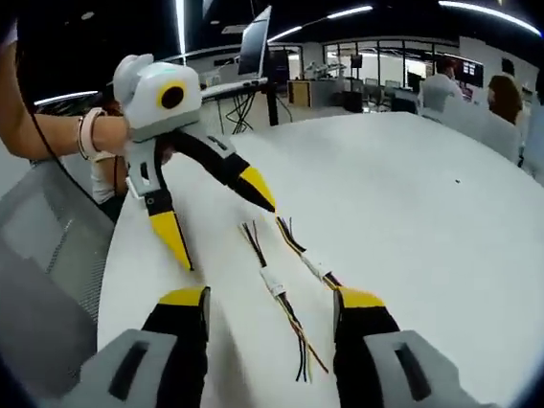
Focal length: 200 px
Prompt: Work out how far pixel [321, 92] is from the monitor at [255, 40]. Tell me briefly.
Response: The direct distance between pixel [321, 92] and the monitor at [255, 40] works out to 4.454 m.

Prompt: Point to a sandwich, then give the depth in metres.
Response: This photo doesn't show any sandwich.

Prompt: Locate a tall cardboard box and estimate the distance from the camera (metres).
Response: I'd need a view that shows the tall cardboard box, and this one doesn't.

